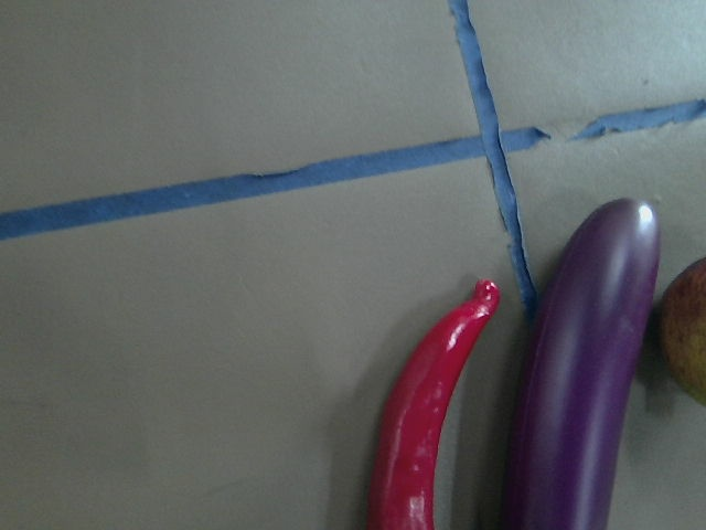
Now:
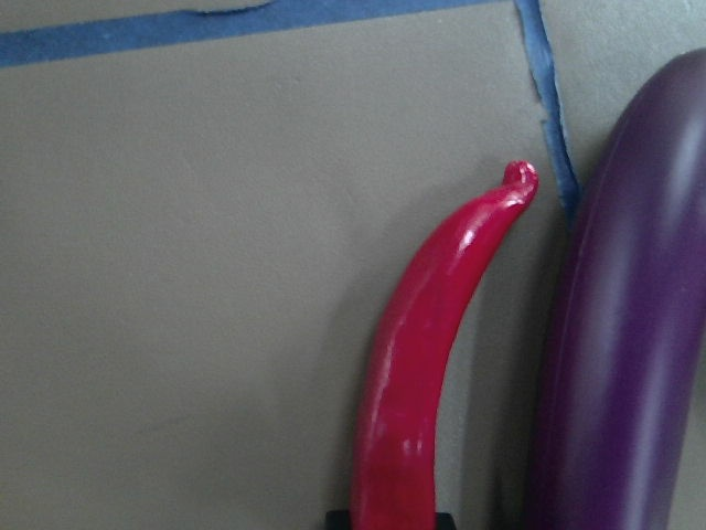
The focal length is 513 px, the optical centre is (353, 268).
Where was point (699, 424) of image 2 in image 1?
[632, 475]
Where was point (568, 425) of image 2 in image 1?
[527, 484]
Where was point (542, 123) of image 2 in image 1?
[508, 247]
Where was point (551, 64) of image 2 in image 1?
[514, 202]
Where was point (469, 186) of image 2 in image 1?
[454, 297]
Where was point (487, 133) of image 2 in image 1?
[466, 256]
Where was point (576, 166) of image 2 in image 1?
[534, 278]
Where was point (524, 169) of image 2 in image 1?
[489, 287]
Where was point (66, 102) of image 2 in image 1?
[158, 244]
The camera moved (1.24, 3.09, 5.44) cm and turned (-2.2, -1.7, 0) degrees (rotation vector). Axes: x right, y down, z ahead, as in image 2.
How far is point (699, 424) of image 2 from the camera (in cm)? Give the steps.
Same point in image 1: (632, 475)
Lens distortion: small
Corrected for the turn = (632, 475) rotated by (2.2, 1.7, 0) degrees = (648, 456)
Disparity in x = 648 - 699 = -51 px
Pixels from centre = 648 - 353 = 295 px
Depth = (focal length × move right - pixels from centre × move ahead) / disparity = (513 × 1.24 - 295 × 5.44) / (-51) = (636.12 - 1604.8) / (-51) = -968.68 / (-51) = 19.0 cm
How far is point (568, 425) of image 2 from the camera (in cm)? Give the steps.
Same point in image 1: (527, 484)
Lens distortion: small
Corrected for the turn = (527, 484) rotated by (2.2, 1.7, 0) degrees = (541, 463)
Disparity in y = 463 - 425 = 38 px
Pixels from centre = 463 - 268 = 195 px
Depth = (focal length × move down - pixels from centre × move ahead) / disparity = (513 × 3.09 - 195 × 5.44) / 38 = (1585.17 - 1060.8) / 38 = 524.37 / 38 = 13.8 cm
